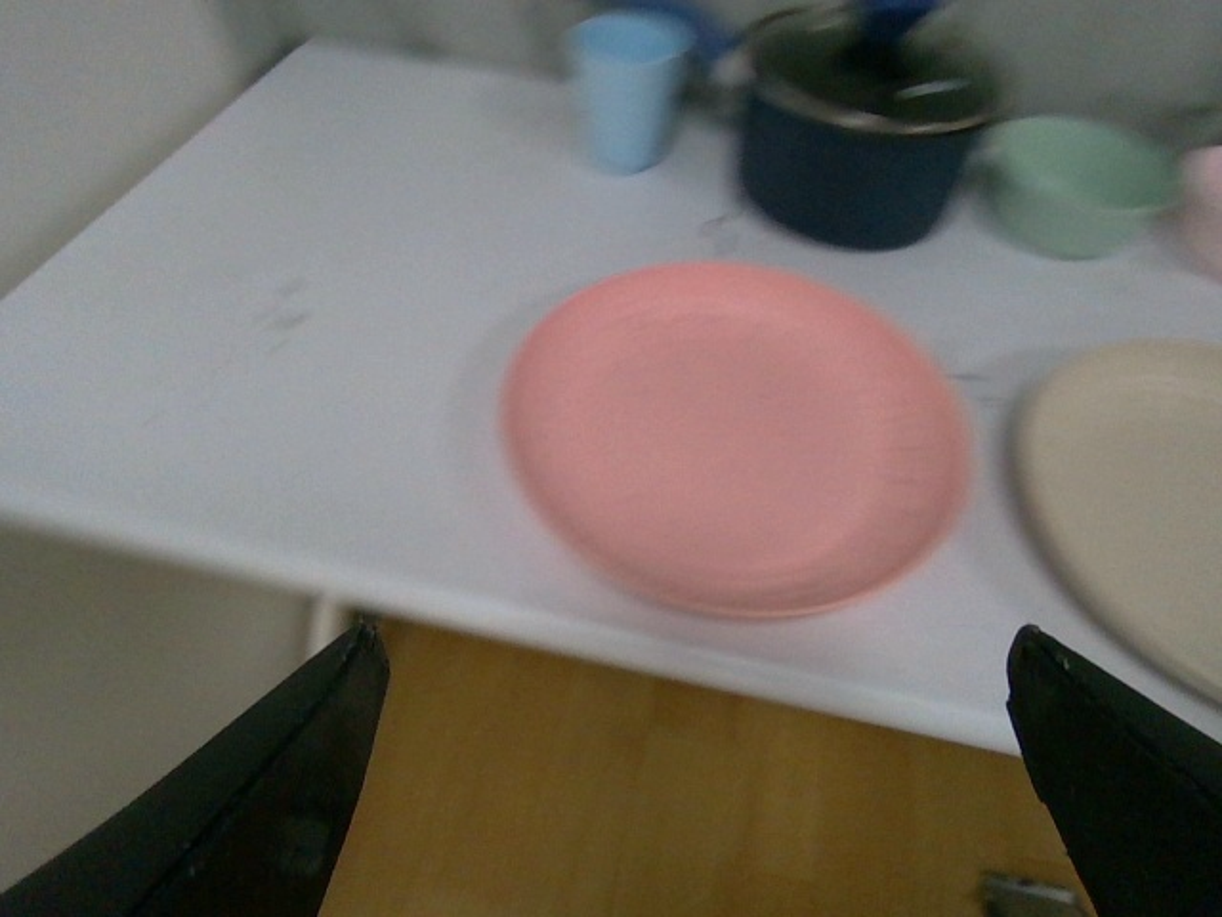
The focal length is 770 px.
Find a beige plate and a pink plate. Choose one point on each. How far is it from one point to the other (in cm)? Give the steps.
Beige plate: at (1117, 447), depth ~ 41.3 cm
Pink plate: at (728, 430), depth ~ 41.8 cm
Difference in the image plane ~ 21.3 cm
Depth difference = 41.8 - 41.3 = 0.5 cm
Straight-line distance = sqrt(difference in the image plane**2 + depth difference**2) = sqrt(21.3**2 + 0.5**2) = 21.3 cm
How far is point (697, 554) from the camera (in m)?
0.361
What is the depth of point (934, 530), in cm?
35.4
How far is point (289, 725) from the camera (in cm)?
7.8
